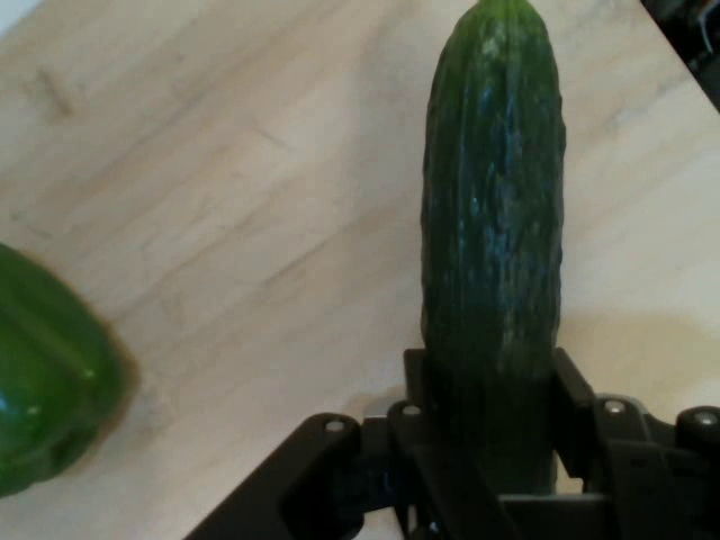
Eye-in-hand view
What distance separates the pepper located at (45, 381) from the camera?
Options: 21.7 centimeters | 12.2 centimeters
21.7 centimeters
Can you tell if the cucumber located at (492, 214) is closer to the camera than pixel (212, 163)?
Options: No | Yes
Yes
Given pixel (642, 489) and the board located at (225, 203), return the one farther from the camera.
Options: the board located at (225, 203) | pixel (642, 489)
the board located at (225, 203)
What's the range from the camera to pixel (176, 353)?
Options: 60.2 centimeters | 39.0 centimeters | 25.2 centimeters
25.2 centimeters
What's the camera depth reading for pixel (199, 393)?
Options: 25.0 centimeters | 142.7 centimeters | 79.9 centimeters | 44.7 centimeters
25.0 centimeters
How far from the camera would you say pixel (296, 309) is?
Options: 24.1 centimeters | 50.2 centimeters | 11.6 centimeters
24.1 centimeters
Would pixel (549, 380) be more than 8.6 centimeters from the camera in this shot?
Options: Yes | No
Yes
